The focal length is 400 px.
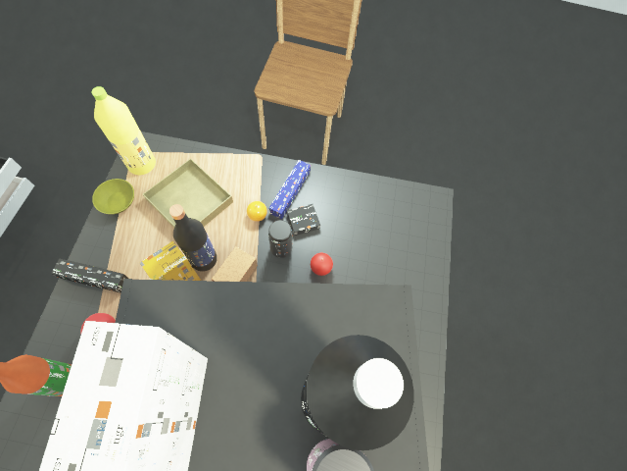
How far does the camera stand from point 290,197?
1203mm

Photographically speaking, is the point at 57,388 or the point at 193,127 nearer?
the point at 57,388

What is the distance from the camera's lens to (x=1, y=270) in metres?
2.056

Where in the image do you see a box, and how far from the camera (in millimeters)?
[236,267], 1081 millimeters

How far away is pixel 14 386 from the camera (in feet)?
2.617

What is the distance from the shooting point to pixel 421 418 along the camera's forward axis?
532 millimetres

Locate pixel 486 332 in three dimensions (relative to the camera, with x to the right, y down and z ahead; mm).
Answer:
(892, 498, 2050)

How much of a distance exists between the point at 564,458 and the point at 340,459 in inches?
78.30

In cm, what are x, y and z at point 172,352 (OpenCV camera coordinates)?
(-13.9, 11.6, 39.3)

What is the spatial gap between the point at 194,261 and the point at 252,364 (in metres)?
0.572

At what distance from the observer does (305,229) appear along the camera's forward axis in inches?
46.19

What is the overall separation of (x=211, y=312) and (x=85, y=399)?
0.258 meters

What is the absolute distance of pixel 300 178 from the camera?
1.233m

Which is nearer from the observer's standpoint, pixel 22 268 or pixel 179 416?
pixel 179 416

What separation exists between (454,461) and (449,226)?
1216mm

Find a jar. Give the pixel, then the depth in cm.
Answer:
(280,238), 104.7 cm

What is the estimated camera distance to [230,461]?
0.501 m

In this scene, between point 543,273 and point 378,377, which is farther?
point 543,273

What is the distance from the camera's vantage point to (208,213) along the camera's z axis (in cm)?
120.5
